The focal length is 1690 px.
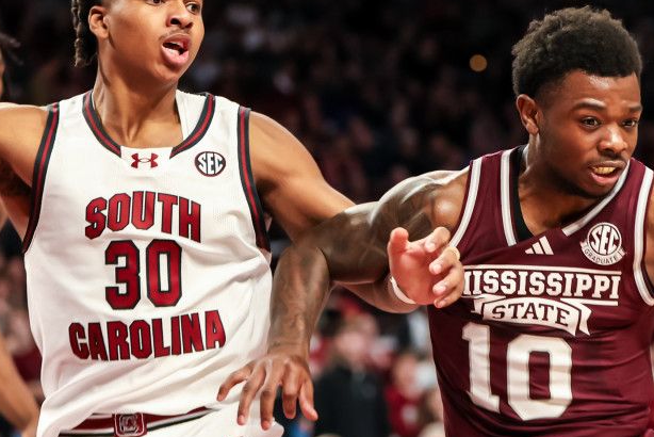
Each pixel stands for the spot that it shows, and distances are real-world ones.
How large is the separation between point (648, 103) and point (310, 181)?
14.0 m

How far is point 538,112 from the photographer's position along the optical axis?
13.6 ft

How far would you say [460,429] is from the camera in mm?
4129

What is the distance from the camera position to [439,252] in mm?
3812

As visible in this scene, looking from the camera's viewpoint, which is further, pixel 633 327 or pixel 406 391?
pixel 406 391

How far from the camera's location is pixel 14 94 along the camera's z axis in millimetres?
6379

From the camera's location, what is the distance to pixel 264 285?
417 cm

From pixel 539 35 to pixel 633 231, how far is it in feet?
1.83

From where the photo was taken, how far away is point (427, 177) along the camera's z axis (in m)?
4.33

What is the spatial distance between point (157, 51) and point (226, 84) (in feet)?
33.5

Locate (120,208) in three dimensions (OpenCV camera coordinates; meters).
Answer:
(-0.49, -0.02, 4.02)

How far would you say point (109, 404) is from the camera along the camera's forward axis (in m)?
3.99

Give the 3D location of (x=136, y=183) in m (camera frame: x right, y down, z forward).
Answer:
(-0.45, -0.08, 4.05)

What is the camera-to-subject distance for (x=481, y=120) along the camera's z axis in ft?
52.3

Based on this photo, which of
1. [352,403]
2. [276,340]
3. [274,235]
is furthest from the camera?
[274,235]

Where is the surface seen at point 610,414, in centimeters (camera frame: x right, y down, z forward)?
(68, 47, 405)

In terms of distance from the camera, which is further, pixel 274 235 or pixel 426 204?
pixel 274 235

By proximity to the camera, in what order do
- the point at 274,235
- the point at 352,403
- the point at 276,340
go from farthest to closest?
the point at 274,235 → the point at 352,403 → the point at 276,340

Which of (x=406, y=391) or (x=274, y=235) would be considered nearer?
(x=406, y=391)

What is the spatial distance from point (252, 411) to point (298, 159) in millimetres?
724

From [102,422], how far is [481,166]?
113 centimetres

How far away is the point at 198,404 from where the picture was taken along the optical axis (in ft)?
13.0

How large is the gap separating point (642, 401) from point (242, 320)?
99 centimetres
